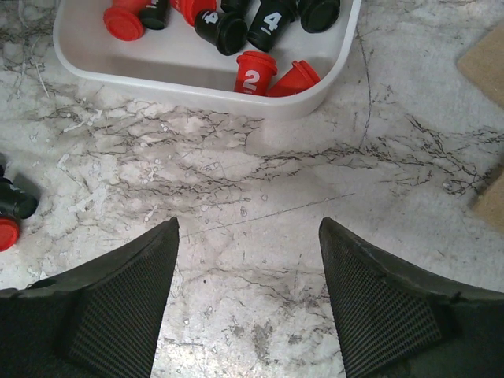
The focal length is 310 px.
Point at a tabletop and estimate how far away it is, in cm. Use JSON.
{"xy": [260, 198], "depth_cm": 27.0}
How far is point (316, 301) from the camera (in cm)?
24.9
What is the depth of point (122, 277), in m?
0.085
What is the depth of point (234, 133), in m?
0.284
